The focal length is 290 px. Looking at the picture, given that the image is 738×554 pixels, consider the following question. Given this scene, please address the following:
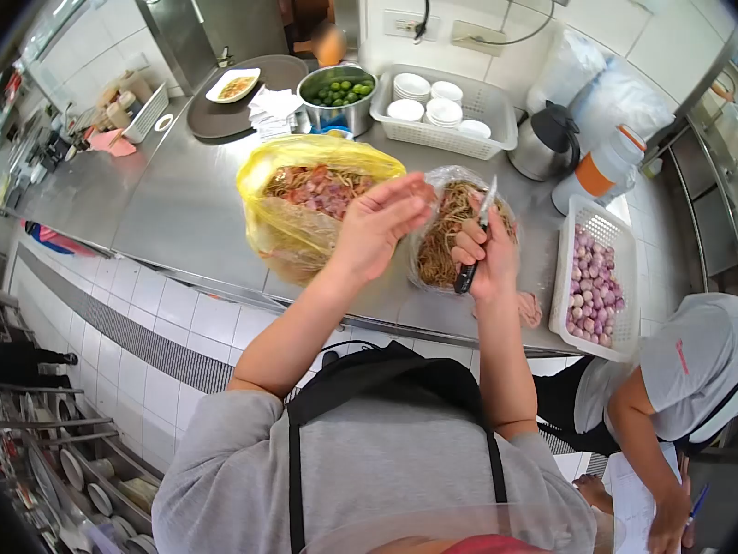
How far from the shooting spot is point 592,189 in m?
0.432

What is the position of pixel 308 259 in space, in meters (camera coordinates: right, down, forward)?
(-0.081, -0.023, 0.371)

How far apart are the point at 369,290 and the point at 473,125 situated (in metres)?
0.437

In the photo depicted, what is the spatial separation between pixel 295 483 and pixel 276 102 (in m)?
0.680

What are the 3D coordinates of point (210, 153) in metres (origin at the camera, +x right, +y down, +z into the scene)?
(-0.433, -0.332, 0.630)

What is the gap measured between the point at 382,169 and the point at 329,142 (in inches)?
3.37

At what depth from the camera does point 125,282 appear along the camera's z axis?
1437 millimetres

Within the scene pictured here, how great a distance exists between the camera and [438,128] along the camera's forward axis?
521 millimetres

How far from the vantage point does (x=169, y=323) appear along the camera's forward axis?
1.362 m

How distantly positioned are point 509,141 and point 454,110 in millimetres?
133

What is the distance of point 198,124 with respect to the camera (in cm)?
66.0

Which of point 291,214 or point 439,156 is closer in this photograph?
point 291,214

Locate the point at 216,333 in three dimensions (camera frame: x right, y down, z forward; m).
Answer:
(-0.826, 0.306, 1.352)

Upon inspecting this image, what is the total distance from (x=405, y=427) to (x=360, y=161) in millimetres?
336

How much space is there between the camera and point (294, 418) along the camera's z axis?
22.8cm

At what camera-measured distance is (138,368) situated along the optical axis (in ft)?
4.287

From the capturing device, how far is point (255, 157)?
37.3 centimetres

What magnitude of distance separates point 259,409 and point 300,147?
0.347 metres

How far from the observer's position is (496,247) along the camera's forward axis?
1.018 ft
